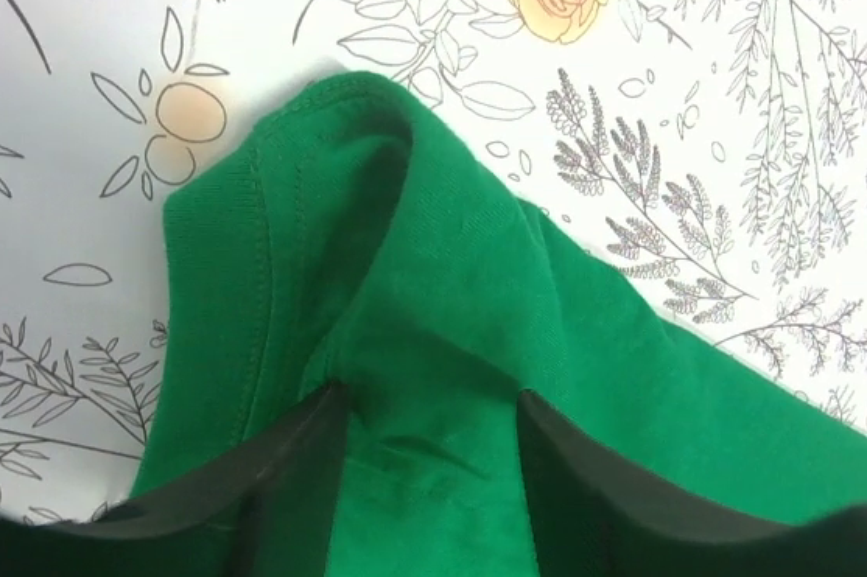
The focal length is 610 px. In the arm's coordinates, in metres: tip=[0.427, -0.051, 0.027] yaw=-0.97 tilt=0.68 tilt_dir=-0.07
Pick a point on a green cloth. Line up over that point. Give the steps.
Green cloth: at (347, 251)
Going straight down, the gripper lands at: (425, 401)
Offset right in the image ≈ -0.015 m
Offset up in the image ≈ 0.037 m
Image right, in the arm's axes = (cos(yaw), sin(yaw)) = (cos(-0.97), sin(-0.97)) = (0.565, -0.825)
Image up, in the arm's axes = (-sin(yaw), cos(yaw)) = (0.825, 0.565)
Move = offset right * image right + offset up * image up = -0.015 * (0.565, -0.825) + 0.037 * (0.825, 0.565) = (0.022, 0.033) m
Goal = tip + move = (0.427, -0.051) + (0.022, 0.033) = (0.449, -0.018) m
Distance to move = sqrt(0.022^2 + 0.033^2) = 0.040 m
Lined up before the move (within 0.02 m)? 0.040 >= 0.02, so no
